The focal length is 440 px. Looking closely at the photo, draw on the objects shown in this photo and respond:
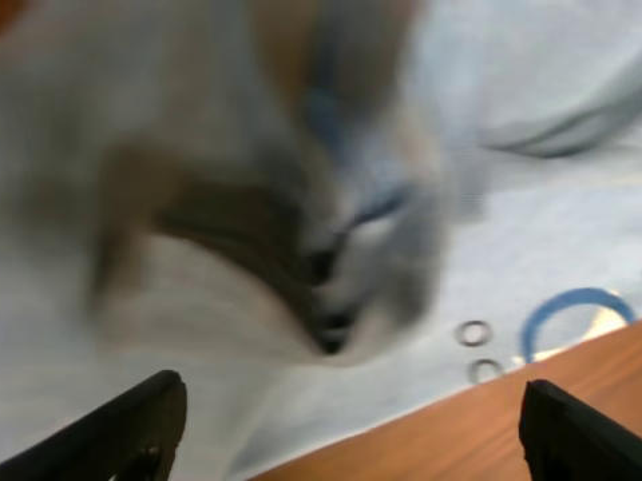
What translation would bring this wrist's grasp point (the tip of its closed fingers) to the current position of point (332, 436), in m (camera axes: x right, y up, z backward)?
(-0.001, -0.061, -0.114)

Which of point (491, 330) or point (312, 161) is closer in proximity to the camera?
point (312, 161)

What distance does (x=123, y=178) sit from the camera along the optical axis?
141 mm

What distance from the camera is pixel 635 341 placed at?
0.212 meters

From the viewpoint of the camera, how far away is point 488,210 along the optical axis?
0.162 m

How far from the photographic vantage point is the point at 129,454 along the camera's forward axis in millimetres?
76

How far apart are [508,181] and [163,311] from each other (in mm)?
137

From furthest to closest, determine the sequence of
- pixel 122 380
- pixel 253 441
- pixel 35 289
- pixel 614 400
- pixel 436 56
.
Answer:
pixel 614 400 > pixel 253 441 > pixel 122 380 > pixel 35 289 > pixel 436 56

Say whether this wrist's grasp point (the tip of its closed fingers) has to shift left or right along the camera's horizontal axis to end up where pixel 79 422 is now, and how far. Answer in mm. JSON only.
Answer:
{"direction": "left", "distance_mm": 45}

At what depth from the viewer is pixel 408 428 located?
0.218m

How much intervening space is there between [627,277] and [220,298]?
17.5 centimetres

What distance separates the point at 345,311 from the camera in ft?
0.575

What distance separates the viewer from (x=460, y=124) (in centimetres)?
14.5

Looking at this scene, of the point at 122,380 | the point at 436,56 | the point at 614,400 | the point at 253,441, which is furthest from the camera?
the point at 614,400

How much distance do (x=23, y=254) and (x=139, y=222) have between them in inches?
1.55

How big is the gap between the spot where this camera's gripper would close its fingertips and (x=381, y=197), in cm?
7.9

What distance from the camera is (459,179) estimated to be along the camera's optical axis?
0.508 feet

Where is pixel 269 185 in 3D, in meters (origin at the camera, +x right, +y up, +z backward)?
(-0.017, 0.019, -0.147)

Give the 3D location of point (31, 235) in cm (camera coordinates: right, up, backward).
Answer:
(-9.3, 0.2, -14.7)

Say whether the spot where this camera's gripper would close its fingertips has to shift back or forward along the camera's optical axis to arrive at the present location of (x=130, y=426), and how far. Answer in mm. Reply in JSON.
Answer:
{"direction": "back", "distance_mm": 20}

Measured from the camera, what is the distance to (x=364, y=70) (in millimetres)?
133

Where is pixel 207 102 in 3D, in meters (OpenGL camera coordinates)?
(-0.034, 0.042, -0.133)

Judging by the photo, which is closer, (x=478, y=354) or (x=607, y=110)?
(x=607, y=110)

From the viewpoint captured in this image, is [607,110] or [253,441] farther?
[253,441]

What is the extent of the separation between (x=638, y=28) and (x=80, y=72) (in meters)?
0.175

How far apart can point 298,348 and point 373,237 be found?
0.057 meters

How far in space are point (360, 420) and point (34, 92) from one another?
0.178m
